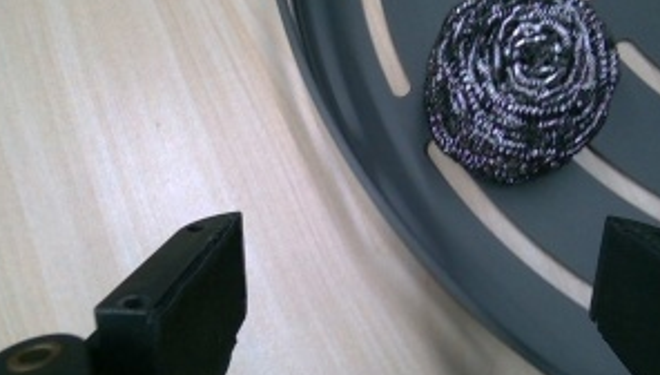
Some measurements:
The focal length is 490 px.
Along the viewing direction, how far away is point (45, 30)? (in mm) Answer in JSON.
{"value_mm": 223}
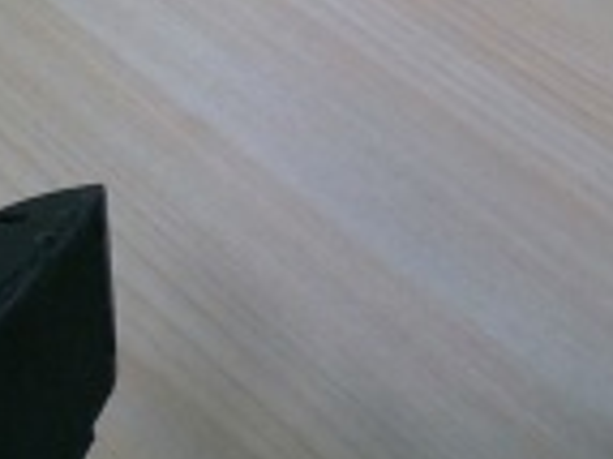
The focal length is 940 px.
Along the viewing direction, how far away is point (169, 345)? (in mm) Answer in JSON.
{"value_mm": 133}
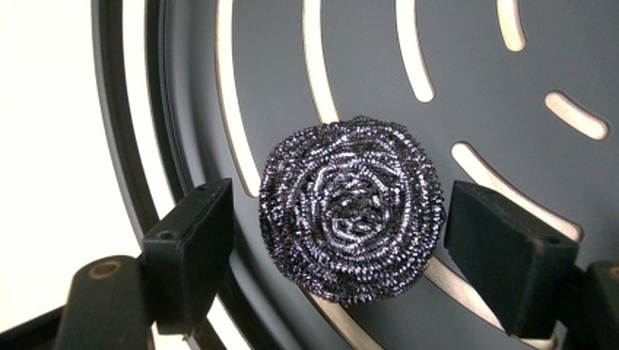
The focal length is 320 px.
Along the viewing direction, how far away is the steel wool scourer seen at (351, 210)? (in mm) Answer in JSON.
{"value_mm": 92}
